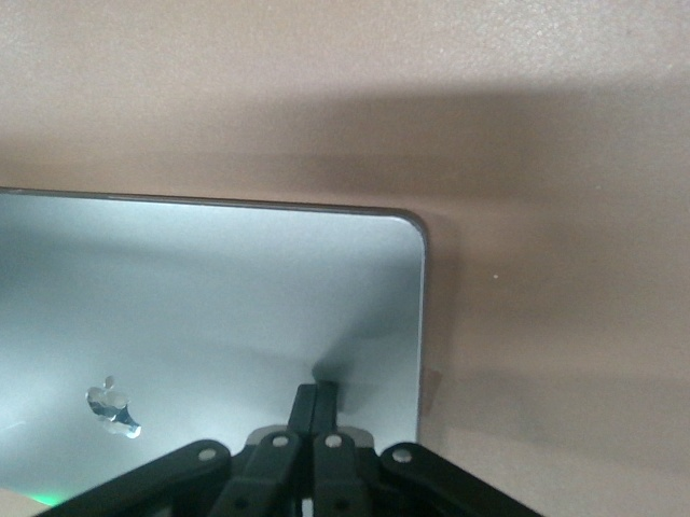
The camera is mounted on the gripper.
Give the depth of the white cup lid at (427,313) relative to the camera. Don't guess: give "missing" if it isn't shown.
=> missing
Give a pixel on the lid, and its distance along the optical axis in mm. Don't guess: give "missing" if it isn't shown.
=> (217,292), 161 mm
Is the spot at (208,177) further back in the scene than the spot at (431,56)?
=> yes
